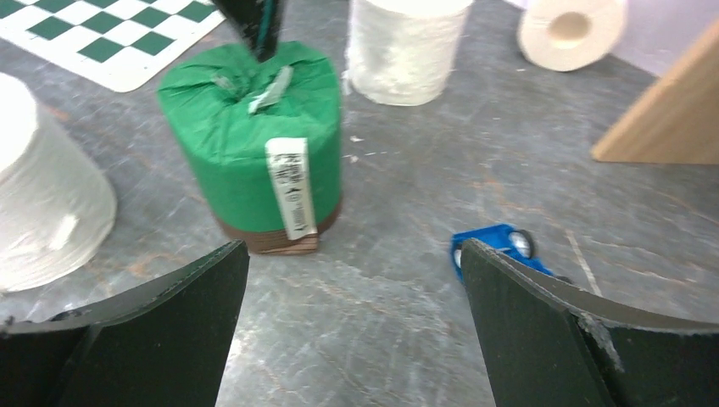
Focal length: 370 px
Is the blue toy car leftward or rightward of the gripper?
Right
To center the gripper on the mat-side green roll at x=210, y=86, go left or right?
Left
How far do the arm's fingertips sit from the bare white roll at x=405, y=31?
24.0cm
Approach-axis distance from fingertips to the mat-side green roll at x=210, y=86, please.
10.9cm
